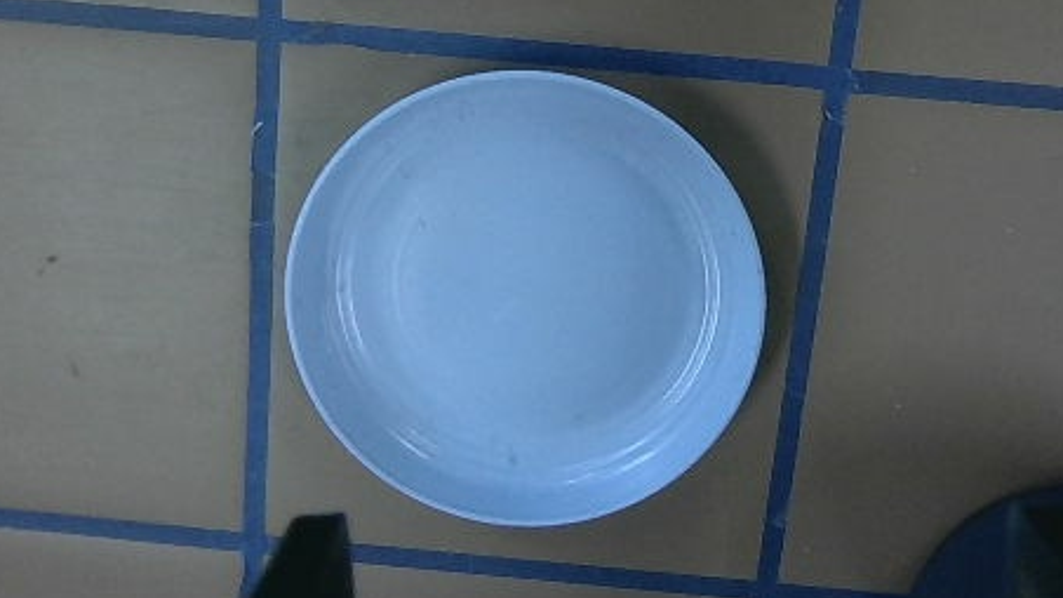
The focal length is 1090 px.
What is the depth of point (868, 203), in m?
0.46
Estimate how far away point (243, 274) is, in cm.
48.0
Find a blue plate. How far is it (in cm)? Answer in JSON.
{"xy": [527, 283], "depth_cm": 47.3}
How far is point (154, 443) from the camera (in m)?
0.50
